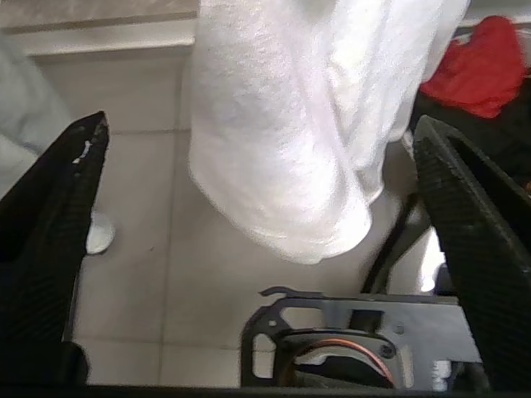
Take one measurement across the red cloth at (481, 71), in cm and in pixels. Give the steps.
Physical span ≈ 18.4 cm
Edge pixels: (457, 107), (514, 24)
Span in pixels = √((514 - 457)² + (107 - 24)²) = 101 px
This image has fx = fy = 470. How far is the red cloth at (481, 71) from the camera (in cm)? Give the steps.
Distance = focal length · physical span / span in pixels = 470 · 18.4 / 101 = 85.6 cm
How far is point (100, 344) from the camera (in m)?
1.25
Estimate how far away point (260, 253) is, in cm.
120.5
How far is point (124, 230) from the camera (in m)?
1.32
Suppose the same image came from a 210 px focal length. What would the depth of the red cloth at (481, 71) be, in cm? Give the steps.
Distance = focal length · physical span / span in pixels = 210 · 18.4 / 101 = 38.3 cm
